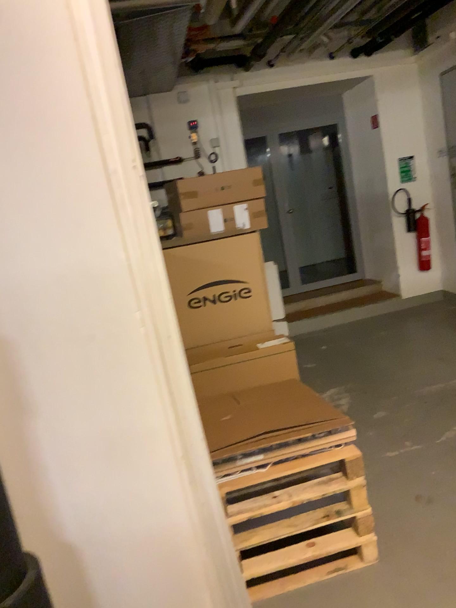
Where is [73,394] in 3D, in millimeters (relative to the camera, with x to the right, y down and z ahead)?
(-324, 205, 1073)

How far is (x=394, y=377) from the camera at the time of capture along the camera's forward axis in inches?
156

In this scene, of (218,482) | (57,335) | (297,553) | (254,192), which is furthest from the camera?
(254,192)

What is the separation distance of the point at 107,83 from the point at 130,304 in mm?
439

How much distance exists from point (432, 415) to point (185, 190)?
2.27 metres

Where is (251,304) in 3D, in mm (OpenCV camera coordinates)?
(150, 40, 3066)

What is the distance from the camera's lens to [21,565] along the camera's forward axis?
931mm

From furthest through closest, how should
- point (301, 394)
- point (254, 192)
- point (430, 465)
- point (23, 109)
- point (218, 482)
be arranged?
1. point (254, 192)
2. point (430, 465)
3. point (301, 394)
4. point (218, 482)
5. point (23, 109)

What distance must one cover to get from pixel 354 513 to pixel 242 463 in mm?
519

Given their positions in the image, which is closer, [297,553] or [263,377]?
[297,553]

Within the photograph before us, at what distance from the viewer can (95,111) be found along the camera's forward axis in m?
0.94

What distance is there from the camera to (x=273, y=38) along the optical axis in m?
4.14

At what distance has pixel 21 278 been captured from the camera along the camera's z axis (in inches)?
40.5

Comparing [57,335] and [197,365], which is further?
[197,365]

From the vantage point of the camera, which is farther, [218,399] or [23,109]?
[218,399]

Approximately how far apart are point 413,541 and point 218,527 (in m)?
1.23

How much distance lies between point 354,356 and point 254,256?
1.97 metres

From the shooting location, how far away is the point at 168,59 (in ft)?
13.5

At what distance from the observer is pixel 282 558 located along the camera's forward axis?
206 cm

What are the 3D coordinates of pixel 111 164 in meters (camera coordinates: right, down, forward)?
(-0.22, -0.26, 0.99)

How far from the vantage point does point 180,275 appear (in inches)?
117

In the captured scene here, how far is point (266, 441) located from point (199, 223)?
196 centimetres

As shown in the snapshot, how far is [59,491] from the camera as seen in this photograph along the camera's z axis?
3.78ft
